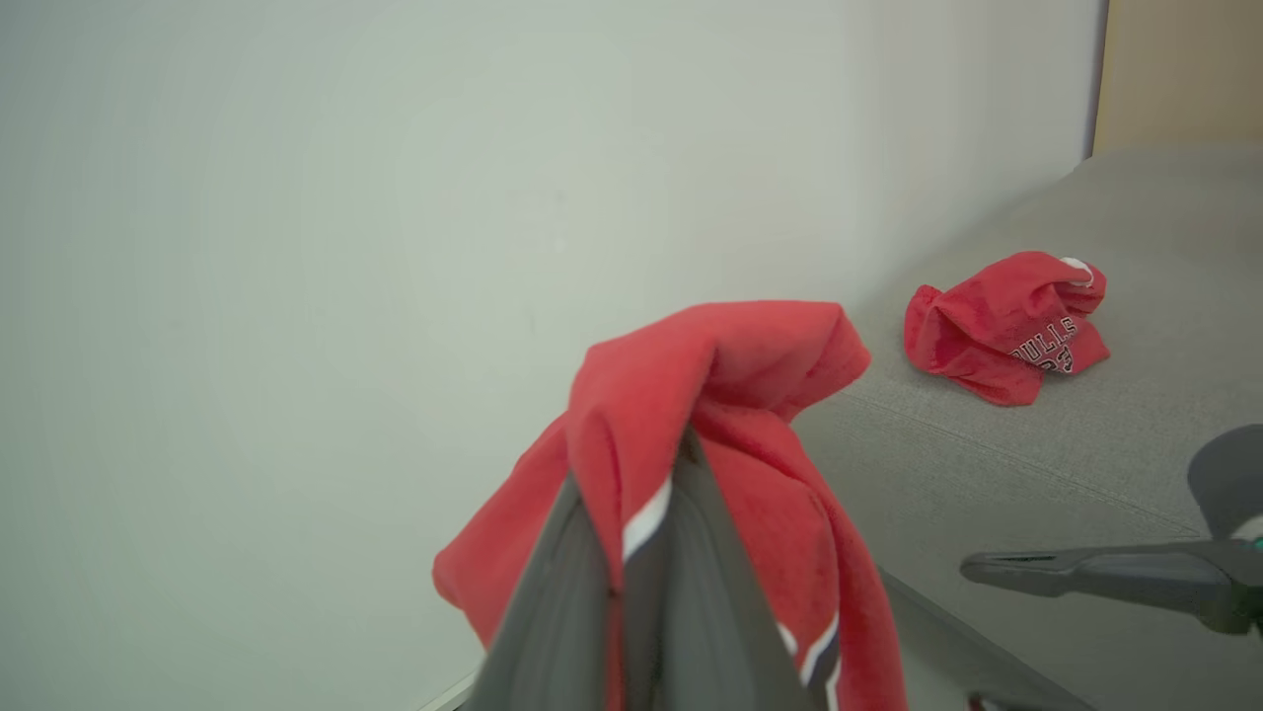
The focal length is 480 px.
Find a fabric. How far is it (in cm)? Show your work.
Location: (1002, 329)
Edges: (915, 365), (1098, 303)
Span in pixels = √((1098 - 915)² + (365 - 303)²) = 193 px
Actual span ≈ 18.5 cm
Depth = focal length × actual span / span in pixels = 480 × 18.5 / 193 = 46.0 cm
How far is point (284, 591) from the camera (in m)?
0.482
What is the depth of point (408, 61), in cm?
42.3
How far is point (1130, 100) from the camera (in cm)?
101.3
